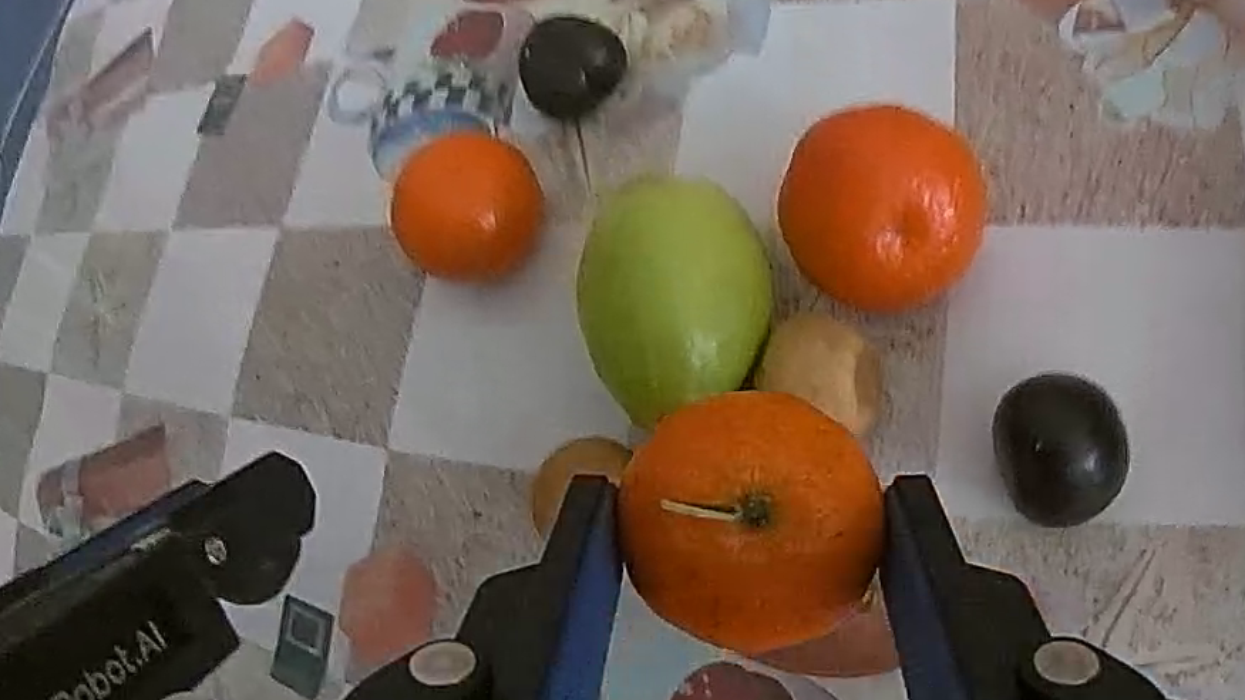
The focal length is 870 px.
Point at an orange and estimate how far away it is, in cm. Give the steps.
Position in the image: (884, 188)
Opposite edges: (784, 175), (979, 240)
Apparent span = sqrt((979 - 784)**2 + (240 - 175)**2) = 206 px
True span ~ 3.8 cm
Depth = focal length * true span / apparent span = 870 * 3.8 / 206 = 16.0 cm
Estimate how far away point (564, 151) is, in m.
0.22
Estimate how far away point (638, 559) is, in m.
0.11
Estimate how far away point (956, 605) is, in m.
0.09
